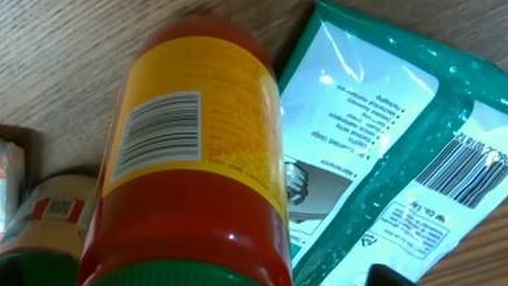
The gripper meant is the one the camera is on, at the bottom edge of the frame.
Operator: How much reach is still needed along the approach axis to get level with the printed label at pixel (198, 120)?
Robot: Around 2.3 cm.
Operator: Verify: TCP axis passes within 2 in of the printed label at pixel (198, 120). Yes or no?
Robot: Yes.
